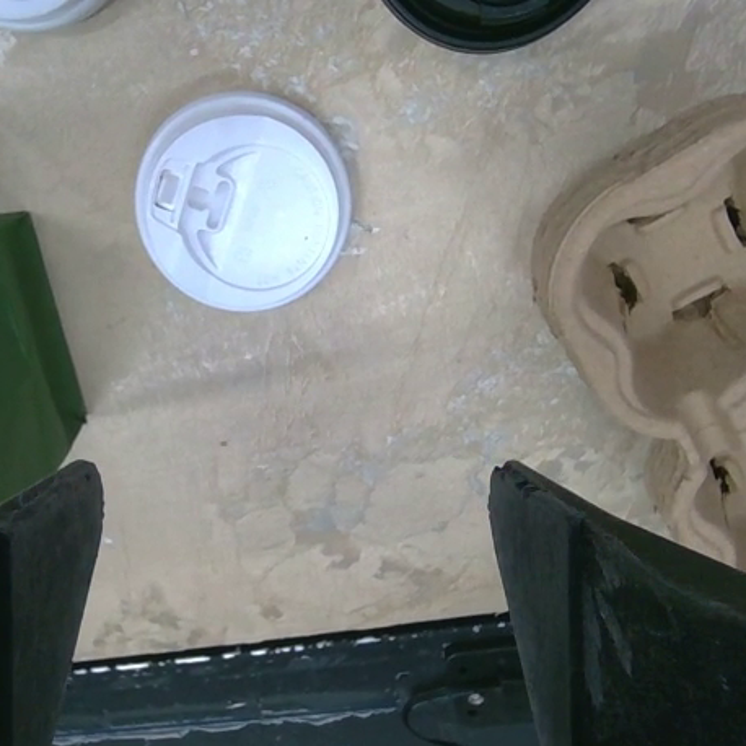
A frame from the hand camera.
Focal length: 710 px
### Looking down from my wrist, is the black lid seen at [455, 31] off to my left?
no

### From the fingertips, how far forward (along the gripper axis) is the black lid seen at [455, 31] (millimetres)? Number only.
165

